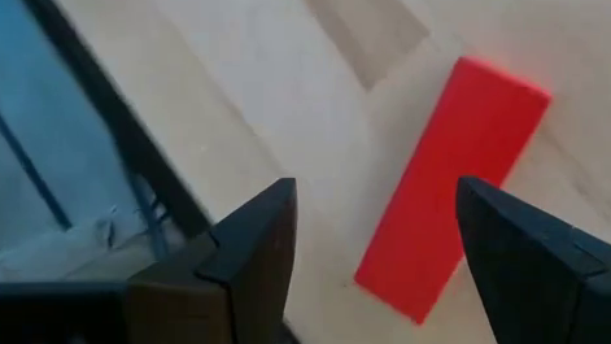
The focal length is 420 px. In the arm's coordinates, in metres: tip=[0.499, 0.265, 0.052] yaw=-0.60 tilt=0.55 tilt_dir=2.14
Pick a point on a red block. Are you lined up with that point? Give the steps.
Red block: pixel (491, 108)
Spot straight below the gripper: (422, 166)
Offset right in the picture ~ 0.020 m
Offset up in the picture ~ 0.020 m
Picture right, in the arm's axes = (cos(yaw), sin(yaw)) = (cos(-0.60), sin(-0.60)) = (0.825, -0.565)
Picture up, in the arm's axes = (-sin(yaw), cos(yaw)) = (0.565, 0.825)
Move = offset right * picture right + offset up * picture up = 0.020 * (0.825, -0.565) + 0.020 * (0.565, 0.825) = (0.028, 0.005) m
Goal = tip + move = (0.499, 0.265) + (0.028, 0.005) = (0.527, 0.270) m
Distance to move = sqrt(0.028**2 + 0.005**2) = 0.028 m
Lined up (within 0.02 m)? 0.028 >= 0.02, so no
